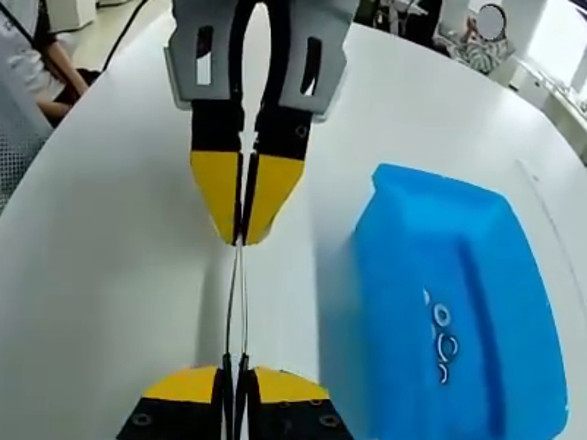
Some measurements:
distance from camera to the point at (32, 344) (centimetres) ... 11
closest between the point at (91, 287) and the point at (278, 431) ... point at (278, 431)
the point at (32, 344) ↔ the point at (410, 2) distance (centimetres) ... 238
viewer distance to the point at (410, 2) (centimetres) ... 162
